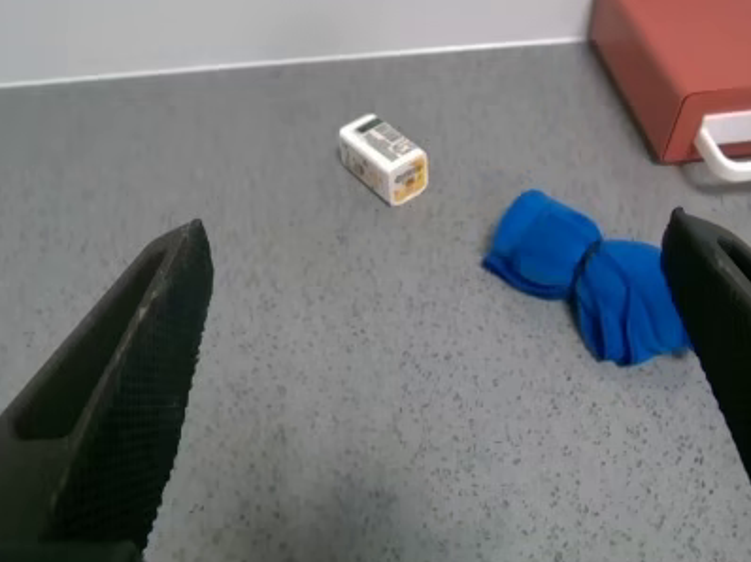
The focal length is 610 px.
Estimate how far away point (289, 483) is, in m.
0.381
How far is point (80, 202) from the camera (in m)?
0.562
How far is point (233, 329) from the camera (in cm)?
45.9
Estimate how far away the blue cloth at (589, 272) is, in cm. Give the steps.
True size: about 15.4 cm
Endpoints: (510, 206), (681, 348)
Size in the image = sqrt((681 - 510)^2 + (348 - 206)^2) = 222 px
Depth = focal length * true size / size in the image = 610 * 15.4 / 222 = 42.3 cm
